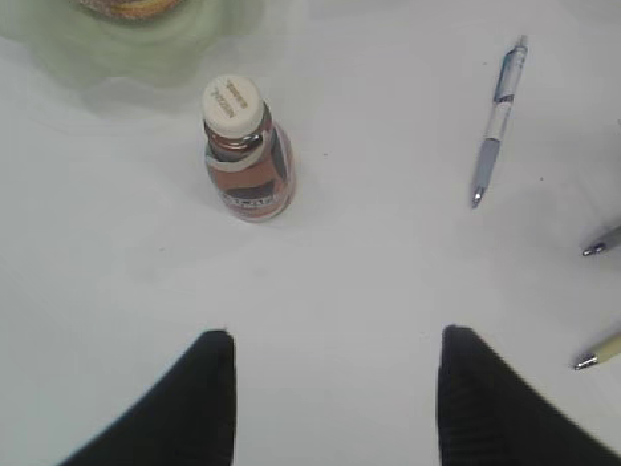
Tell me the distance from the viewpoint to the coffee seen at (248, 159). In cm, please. About 37.8 cm.
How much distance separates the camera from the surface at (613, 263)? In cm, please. 48.2 cm.
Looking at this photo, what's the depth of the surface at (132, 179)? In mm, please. 501 mm.
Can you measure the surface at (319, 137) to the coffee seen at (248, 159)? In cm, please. ~13.9 cm
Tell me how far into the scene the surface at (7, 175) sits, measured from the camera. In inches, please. Roughly 19.8 in from the viewpoint.
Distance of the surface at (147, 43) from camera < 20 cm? No
